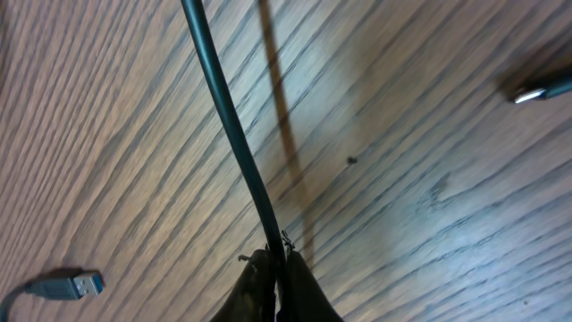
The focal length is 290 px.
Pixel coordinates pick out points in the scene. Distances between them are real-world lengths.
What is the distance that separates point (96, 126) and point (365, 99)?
0.394 feet

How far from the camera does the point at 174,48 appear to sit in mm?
115

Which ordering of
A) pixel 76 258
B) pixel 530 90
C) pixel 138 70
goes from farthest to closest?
pixel 76 258
pixel 138 70
pixel 530 90

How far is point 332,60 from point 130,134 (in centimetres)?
9.5

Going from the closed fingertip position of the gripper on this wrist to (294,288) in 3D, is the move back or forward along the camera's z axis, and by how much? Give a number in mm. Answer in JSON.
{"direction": "back", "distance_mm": 28}

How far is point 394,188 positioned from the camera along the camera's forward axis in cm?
11.5

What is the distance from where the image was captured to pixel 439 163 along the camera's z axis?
10.9cm

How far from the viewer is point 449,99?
4.00 inches

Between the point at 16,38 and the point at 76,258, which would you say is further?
the point at 76,258

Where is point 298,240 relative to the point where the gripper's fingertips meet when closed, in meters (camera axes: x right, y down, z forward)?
(0.007, 0.002, 0.037)

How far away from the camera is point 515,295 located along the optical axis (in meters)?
0.120

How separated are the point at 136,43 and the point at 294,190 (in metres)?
0.089

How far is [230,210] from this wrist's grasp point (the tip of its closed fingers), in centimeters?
4.7

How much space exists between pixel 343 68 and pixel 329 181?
0.045 metres

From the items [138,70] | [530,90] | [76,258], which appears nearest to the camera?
[530,90]

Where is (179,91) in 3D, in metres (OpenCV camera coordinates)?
(-0.043, -0.028, 0.120)

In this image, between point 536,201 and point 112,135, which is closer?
point 536,201

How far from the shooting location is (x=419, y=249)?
0.122 m

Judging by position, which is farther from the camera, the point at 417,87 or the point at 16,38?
the point at 16,38

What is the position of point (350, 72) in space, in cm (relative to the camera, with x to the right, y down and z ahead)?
(2.5, -3.2, 10.5)

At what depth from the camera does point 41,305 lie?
18.4 cm

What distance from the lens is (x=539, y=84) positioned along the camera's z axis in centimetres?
9.5

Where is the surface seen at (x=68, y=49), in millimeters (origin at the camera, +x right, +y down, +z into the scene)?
(-93, -48, 124)

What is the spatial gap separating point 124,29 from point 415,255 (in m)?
0.153

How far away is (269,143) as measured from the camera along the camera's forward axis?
120 millimetres

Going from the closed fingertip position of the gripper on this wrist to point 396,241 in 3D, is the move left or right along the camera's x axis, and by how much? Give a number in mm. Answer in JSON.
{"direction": "right", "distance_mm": 48}

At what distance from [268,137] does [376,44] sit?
0.173ft
